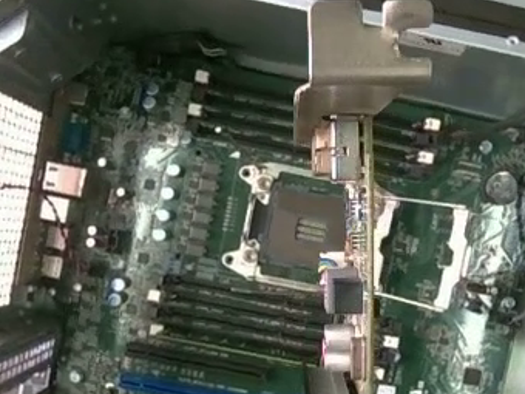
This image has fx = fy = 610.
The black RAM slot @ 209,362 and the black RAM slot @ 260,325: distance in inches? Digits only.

1.6

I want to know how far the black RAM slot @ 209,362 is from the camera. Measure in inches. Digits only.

15.3

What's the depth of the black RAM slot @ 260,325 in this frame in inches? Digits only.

15.3

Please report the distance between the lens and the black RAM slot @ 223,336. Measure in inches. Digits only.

15.3

